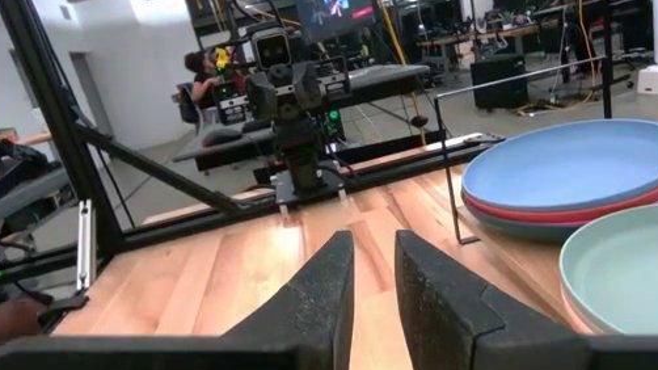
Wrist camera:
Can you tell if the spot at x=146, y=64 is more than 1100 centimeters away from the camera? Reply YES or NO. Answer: NO.
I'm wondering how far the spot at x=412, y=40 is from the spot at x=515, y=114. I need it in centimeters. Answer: 181.2
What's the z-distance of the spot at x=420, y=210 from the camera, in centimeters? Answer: 62.3
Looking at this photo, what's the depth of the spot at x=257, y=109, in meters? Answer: 0.588
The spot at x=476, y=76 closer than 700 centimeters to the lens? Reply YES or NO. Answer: YES.
